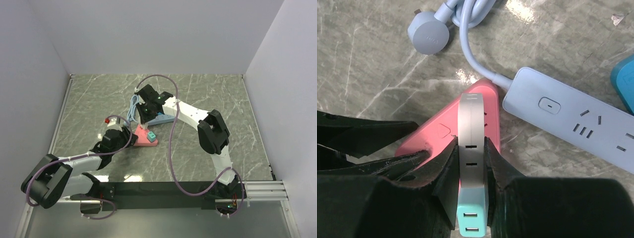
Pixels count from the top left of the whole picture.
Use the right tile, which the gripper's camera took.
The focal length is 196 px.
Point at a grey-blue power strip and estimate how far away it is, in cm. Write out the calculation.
Pixel: (574, 119)
Opposite edges: (566, 141), (589, 95)
Apparent size = sqrt((589 - 566)^2 + (141 - 95)^2) = 51 px
Real size ≈ 4.4 cm
Depth = focal length * real size / apparent size = 196 * 4.4 / 51 = 16.9 cm
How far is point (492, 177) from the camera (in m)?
0.080
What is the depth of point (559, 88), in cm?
16.5
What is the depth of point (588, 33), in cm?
16.8
